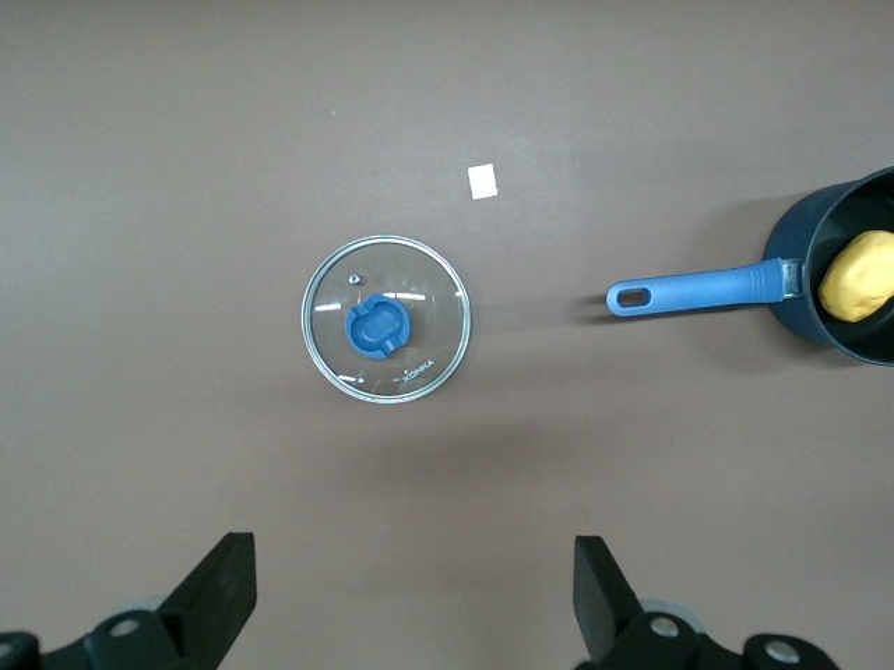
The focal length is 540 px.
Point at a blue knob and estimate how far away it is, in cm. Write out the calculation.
Pixel: (377, 324)
Opposite edges: (351, 345), (404, 308)
Span in the image = sqrt((404 - 351)**2 + (345 - 308)**2) = 65 px
Real span ~ 6.1 cm
Depth = focal length * real span / span in the image = 540 * 6.1 / 65 = 50.7 cm
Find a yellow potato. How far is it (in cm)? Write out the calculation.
Pixel: (858, 282)
Opposite edges: (856, 237), (856, 321)
Span in the image = 321 - 237 = 84 px
Real span ~ 7.2 cm
Depth = focal length * real span / span in the image = 540 * 7.2 / 84 = 46.3 cm
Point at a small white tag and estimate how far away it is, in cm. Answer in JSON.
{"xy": [482, 180], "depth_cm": 53.1}
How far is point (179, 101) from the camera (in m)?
0.528
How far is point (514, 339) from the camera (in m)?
0.552
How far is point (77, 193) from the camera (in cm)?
54.4
